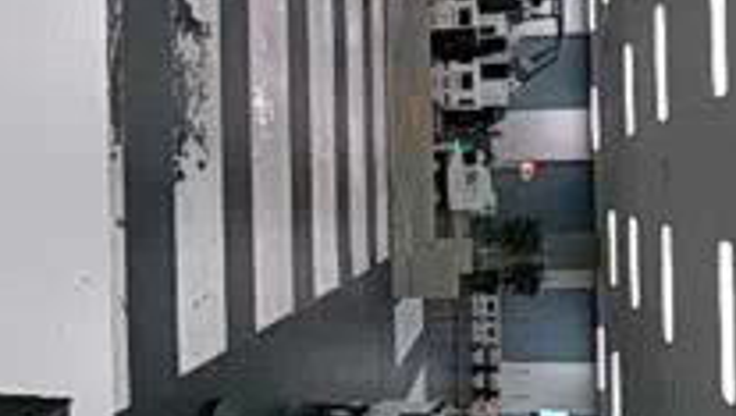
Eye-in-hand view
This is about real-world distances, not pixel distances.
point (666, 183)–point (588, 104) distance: 4.32m
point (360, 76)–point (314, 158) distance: 1.44m
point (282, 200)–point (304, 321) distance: 0.67m
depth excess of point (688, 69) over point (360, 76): 1.74m
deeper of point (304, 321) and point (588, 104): Point (588, 104)
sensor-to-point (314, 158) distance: 4.08m
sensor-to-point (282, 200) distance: 3.55m
